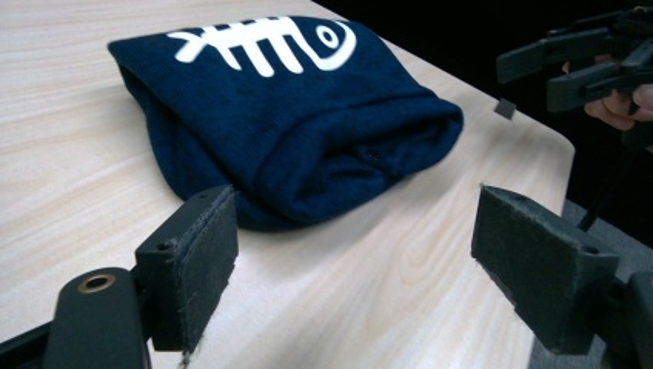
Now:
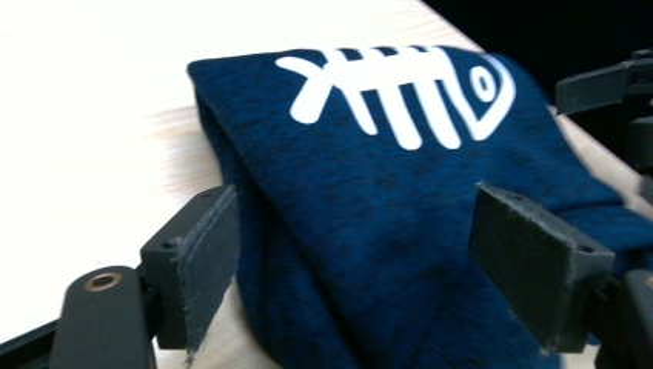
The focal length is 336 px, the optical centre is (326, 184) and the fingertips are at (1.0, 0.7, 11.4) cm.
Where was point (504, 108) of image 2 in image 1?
[348, 51]
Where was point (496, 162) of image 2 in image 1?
[339, 82]
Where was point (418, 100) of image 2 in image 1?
[272, 48]
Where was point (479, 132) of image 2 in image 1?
[324, 66]
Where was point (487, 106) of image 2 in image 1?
[333, 51]
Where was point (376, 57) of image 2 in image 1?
[239, 26]
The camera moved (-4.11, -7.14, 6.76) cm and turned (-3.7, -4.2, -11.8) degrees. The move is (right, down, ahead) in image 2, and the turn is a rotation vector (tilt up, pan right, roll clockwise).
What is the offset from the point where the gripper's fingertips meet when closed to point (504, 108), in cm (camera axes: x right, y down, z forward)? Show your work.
Match in image 1: (348, 51)
Lens distortion: small
Without the rotation = (348, 51) rotated by (3.7, 4.2, 11.8) degrees = (404, 34)
Disparity in x = 404 - 504 = -100 px
Pixels from centre = 404 - 326 = 78 px
Depth = (focal length · move right - pixels from centre · move ahead) / disparity = (336 · (-4.11) - 78 · 6.76) / (-100) = (-1380.96 - 527.28) / (-100) = -1908.24 / (-100) = 19.1 cm
Right of the camera = (x - centre x) · depth / focal length = (504 - 326) · 19.1 / 336 = 10.1 cm
Down from the camera = (y - centre y) · depth / focal length = (108 - 184) · 19.1 / 336 = -4.3 cm
Offset = (right, down, depth) - fingertips = (10.1, -4.3, 19.1) - (1.0, 0.7, 11.4) = (9.1, -5.0, 7.7) cm
Between the fingers? no
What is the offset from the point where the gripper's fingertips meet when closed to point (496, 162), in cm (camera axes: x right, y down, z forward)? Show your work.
Match in image 1: (339, 82)
Lens distortion: small
Without the rotation = (339, 82) rotated by (3.7, 4.2, 11.8) degrees = (388, 65)
Disparity in x = 388 - 496 = -108 px
Pixels from centre = 388 - 326 = 62 px
Depth = (focal length · move right - pixels from centre · move ahead) / disparity = (336 · (-4.11) - 62 · 6.76) / (-108) = (-1380.96 - 419.12) / (-108) = -1800.08 / (-108) = 16.7 cm
Right of the camera = (x - centre x) · depth / focal length = (496 - 326) · 16.7 / 336 = 8.4 cm
Down from the camera = (y - centre y) · depth / focal length = (162 - 184) · 16.7 / 336 = -1.1 cm
Offset = (right, down, depth) - fingertips = (8.4, -1.1, 16.7) - (1.0, 0.7, 11.4) = (7.4, -1.8, 5.3) cm
Between the fingers? no
